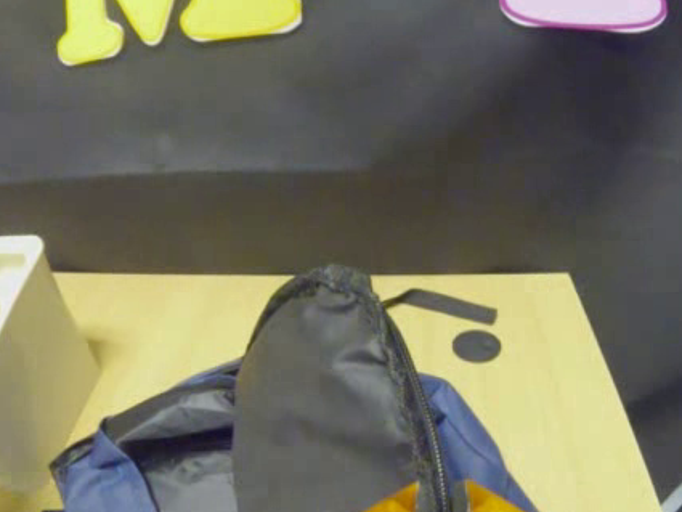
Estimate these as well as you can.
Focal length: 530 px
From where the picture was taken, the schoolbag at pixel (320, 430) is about 7 inches away.
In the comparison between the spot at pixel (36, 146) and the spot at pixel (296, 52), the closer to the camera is the spot at pixel (296, 52).
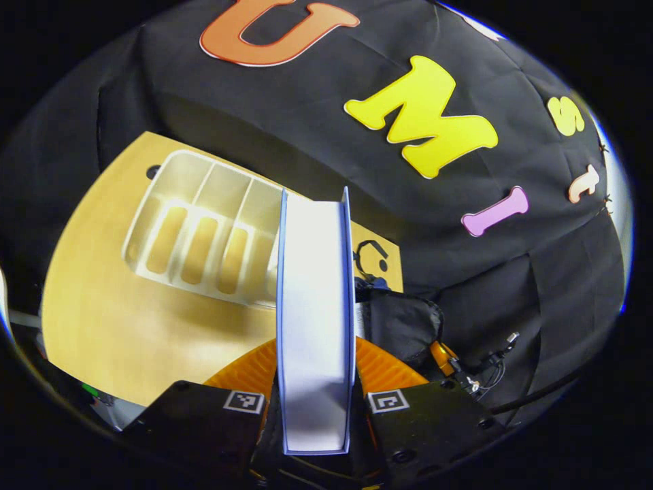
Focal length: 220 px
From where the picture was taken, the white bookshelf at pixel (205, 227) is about 17 inches away.
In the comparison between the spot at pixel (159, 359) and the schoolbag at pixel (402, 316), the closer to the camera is the spot at pixel (159, 359).
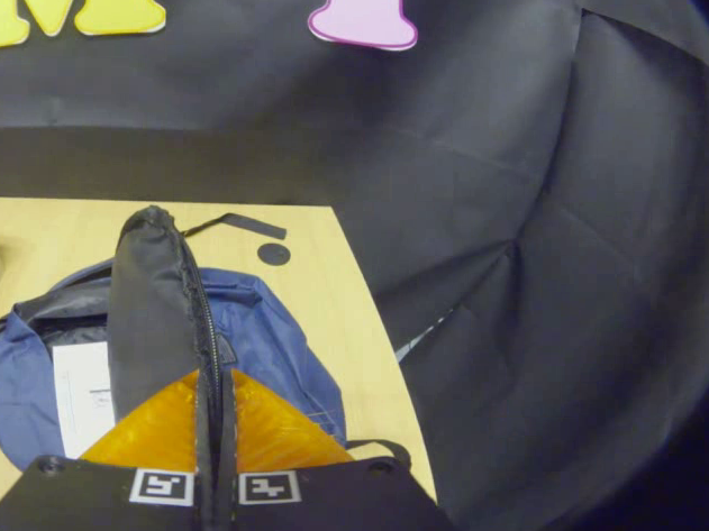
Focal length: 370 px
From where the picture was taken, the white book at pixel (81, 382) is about 12 inches away.
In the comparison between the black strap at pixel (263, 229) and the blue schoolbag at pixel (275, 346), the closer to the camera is the blue schoolbag.
